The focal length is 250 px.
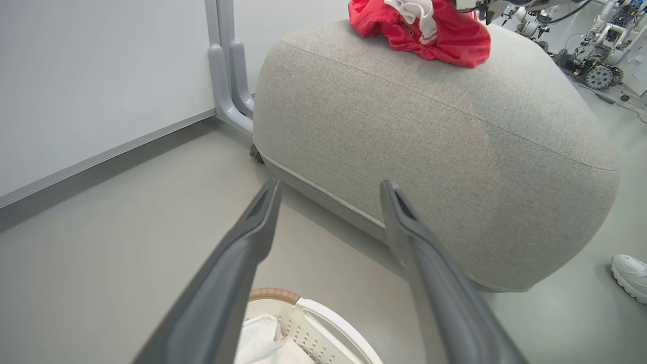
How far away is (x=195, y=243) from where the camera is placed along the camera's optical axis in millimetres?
451

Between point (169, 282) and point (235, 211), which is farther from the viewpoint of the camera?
point (235, 211)

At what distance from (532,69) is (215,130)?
2.411 feet

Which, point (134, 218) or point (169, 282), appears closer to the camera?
point (169, 282)

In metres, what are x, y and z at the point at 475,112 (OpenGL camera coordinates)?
(0.186, 0.075, -0.296)

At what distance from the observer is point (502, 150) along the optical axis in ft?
0.935

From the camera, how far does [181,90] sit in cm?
55.2

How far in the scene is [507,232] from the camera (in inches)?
12.16

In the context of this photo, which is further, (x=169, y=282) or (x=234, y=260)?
(x=169, y=282)

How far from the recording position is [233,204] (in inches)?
20.90

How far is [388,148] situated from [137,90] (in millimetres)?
493

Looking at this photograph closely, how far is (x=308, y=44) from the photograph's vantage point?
0.378 m

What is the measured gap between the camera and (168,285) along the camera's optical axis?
39.0cm

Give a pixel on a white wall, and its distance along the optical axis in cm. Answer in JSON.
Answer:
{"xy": [76, 76], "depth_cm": 37.8}

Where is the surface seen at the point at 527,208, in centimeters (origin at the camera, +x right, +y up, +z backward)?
(24.6, -4.2, -28.8)

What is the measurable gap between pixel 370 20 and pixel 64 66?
0.478 m

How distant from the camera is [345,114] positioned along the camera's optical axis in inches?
13.81

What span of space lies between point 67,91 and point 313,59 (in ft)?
1.333
